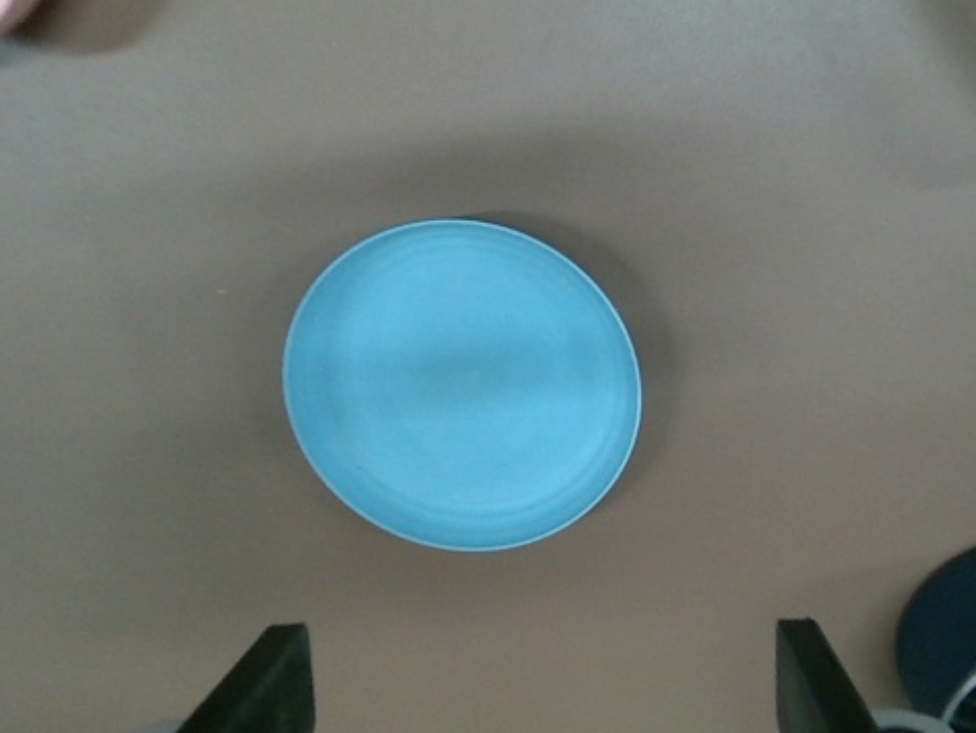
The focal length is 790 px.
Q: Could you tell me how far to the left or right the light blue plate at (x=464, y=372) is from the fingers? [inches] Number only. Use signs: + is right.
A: -2.5
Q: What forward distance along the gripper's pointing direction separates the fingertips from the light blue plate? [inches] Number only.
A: 11.5
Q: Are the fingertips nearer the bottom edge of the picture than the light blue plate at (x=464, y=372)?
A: yes
